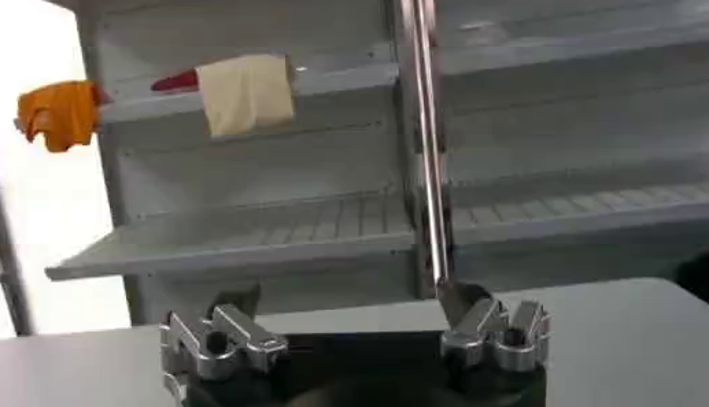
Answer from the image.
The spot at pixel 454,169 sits 1.37m from the camera.
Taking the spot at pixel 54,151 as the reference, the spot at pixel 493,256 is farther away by 0.35m.
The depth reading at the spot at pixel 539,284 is 1.40m.
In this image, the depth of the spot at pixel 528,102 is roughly 1.32m.
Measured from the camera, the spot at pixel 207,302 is 1.47m away.
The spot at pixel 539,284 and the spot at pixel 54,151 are 1.37m apart.
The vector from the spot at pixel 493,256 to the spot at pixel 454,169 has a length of 0.29m.
